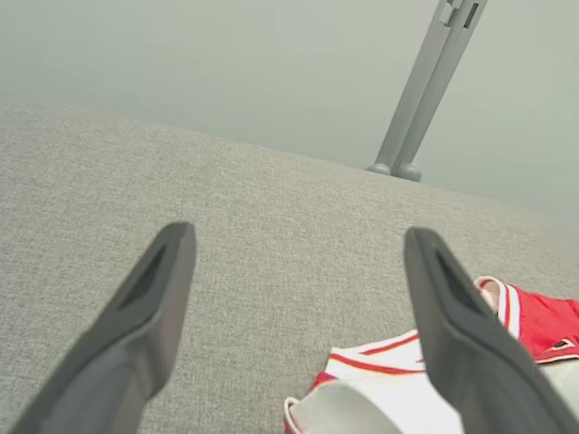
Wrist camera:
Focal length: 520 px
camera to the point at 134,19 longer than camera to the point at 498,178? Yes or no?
no

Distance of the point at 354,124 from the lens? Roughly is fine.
approx. 766 mm

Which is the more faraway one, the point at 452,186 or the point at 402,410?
the point at 452,186

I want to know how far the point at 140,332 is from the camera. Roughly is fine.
approx. 74 mm

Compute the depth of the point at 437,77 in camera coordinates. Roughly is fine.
approx. 741 mm

